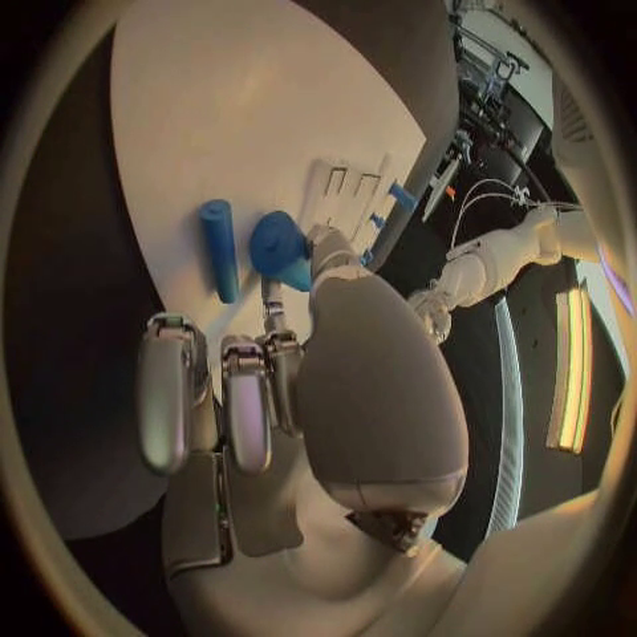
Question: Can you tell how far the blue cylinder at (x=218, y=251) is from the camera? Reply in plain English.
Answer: Around 7.9 cm.

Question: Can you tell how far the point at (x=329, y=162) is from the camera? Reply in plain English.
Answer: Around 10.8 cm.

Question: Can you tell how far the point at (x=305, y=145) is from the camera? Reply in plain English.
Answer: Around 9.2 cm.

